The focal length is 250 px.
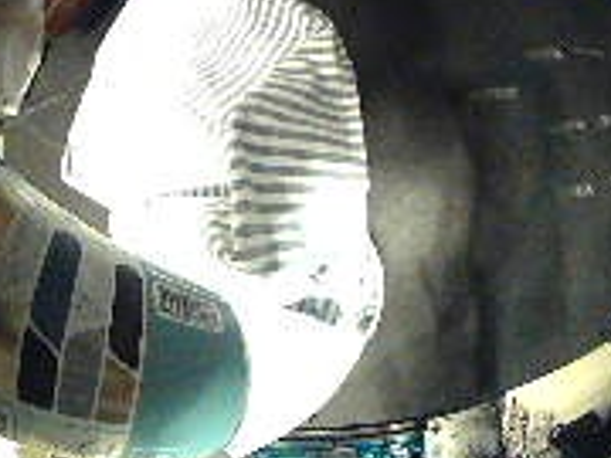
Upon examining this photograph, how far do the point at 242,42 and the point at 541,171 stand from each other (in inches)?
12.04

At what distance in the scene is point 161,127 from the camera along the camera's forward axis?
0.22 m

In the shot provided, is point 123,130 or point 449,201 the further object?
point 123,130

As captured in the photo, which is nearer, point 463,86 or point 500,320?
point 463,86

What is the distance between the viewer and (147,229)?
243mm

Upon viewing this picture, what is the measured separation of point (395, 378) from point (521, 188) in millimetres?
222

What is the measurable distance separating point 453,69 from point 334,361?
0.889 feet

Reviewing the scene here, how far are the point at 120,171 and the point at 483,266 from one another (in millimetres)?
383

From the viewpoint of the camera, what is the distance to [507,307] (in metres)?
0.20

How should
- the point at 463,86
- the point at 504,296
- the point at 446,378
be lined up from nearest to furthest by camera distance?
the point at 463,86
the point at 504,296
the point at 446,378

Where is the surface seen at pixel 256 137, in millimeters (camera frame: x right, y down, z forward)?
(-31, -54, 147)

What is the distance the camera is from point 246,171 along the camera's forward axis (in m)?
0.14

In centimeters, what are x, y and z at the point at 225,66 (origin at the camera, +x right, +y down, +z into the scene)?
(-8.0, -14.9, 20.6)

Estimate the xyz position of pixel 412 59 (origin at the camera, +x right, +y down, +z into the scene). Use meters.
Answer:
(0.089, -0.144, 0.175)

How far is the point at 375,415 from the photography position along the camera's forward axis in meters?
0.25

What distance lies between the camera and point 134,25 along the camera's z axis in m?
0.21

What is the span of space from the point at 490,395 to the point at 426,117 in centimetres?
31.0

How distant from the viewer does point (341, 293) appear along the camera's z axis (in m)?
0.17

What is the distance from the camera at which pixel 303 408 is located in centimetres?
23.0

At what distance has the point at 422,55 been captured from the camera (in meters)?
0.17

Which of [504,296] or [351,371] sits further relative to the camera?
[351,371]

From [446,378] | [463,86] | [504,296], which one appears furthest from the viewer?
[446,378]

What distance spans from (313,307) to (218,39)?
25.6 centimetres
